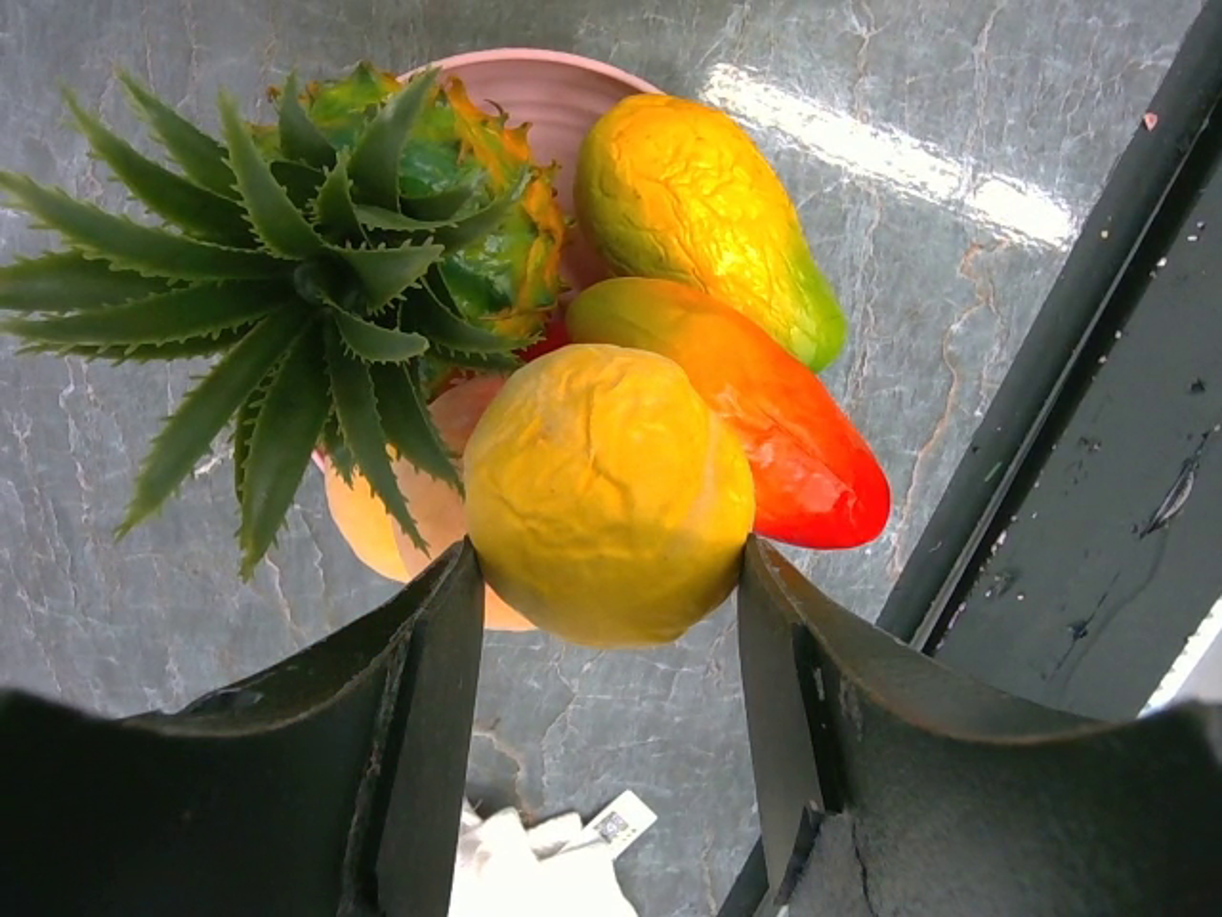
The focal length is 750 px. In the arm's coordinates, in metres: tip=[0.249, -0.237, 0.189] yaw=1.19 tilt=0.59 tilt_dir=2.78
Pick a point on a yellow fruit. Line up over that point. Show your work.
Yellow fruit: at (608, 486)
Spot straight below the gripper: (613, 554)
Offset right in the picture ≈ -0.001 m
Offset up in the picture ≈ 0.020 m
Picture right, in the arm's axes = (cos(yaw), sin(yaw)) = (cos(1.19), sin(1.19)) = (0.372, 0.928)
Picture up, in the arm's axes = (-sin(yaw), cos(yaw)) = (-0.928, 0.372)
Move = offset right × picture right + offset up × picture up = -0.001 × (0.372, 0.928) + 0.020 × (-0.928, 0.372) = (-0.019, 0.007) m
Target = tip + move = (0.249, -0.237) + (-0.019, 0.007) = (0.230, -0.230) m
Length of the move = √((-0.019)² + 0.007²) = 0.02025 m
Lined up already (within 0.02 m)? 0.02025 ≥ 0.02, so no
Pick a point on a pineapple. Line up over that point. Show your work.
Pineapple: at (358, 249)
Spot straight below the gripper: (613, 554)
Offset right in the picture ≈ -0.053 m
Offset up in the picture ≈ 0.059 m
Picture right, in the arm's axes = (cos(yaw), sin(yaw)) = (cos(1.19), sin(1.19)) = (0.372, 0.928)
Picture up, in the arm's axes = (-sin(yaw), cos(yaw)) = (-0.928, 0.372)
Move = offset right × picture right + offset up × picture up = -0.053 × (0.372, 0.928) + 0.059 × (-0.928, 0.372) = (-0.074, -0.027) m
Target = tip + move = (0.249, -0.237) + (-0.074, -0.027) = (0.175, -0.264) m
Length of the move = √((-0.074)² + (-0.027)²) = 0.079 m
Lined up already (within 0.02 m)? 0.079 ≥ 0.02, so no
